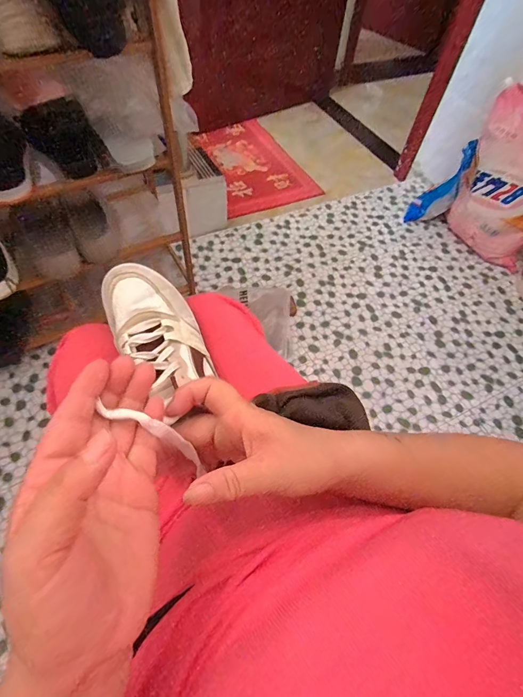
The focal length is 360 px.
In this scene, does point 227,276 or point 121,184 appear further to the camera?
point 227,276

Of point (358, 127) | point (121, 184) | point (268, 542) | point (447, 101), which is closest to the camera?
point (268, 542)

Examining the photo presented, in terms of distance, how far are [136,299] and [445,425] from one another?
84.0 cm

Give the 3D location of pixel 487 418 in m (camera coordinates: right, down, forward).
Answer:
(0.595, 0.186, 0.937)

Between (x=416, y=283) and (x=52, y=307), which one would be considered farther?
(x=416, y=283)

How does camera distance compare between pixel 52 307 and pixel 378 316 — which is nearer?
pixel 52 307

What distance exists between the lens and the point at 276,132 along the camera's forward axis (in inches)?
70.21

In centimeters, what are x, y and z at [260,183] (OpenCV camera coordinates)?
(-0.6, -73.2, 157.2)

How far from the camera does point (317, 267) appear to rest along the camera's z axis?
1.196m

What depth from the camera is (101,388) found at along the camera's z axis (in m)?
0.216

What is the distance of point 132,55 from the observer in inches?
23.23

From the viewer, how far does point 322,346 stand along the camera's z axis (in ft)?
3.326

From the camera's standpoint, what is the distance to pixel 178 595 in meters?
0.246

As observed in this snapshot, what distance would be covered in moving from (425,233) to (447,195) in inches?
5.79

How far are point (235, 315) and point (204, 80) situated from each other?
1525 mm

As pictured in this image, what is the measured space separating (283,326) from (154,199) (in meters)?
0.473

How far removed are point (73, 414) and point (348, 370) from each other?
2.791ft

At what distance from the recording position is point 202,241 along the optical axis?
123.8 centimetres

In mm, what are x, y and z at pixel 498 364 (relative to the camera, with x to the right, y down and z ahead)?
(695, 46, 1043)

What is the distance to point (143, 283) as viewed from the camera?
1.348 feet

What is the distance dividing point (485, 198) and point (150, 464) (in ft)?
4.763

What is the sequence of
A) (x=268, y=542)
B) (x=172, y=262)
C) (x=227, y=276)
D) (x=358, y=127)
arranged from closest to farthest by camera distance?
1. (x=268, y=542)
2. (x=172, y=262)
3. (x=227, y=276)
4. (x=358, y=127)

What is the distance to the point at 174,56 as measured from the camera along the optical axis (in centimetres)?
59.7
